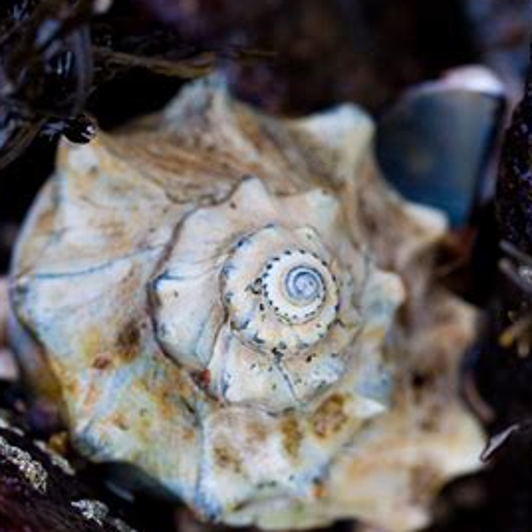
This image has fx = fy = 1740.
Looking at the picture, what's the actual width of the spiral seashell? around 9.0 centimeters
